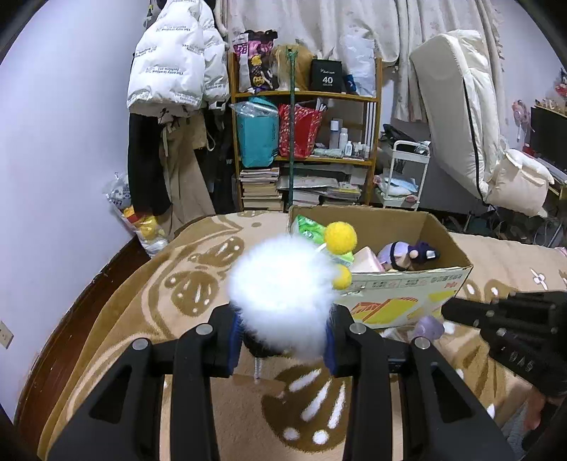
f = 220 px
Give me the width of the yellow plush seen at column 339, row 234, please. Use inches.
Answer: Around 0.6 inches, I'd say.
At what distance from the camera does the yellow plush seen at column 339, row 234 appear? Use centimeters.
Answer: The depth is 9.8 centimeters.
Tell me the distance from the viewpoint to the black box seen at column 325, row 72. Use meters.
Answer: Somewhere near 0.784 meters.
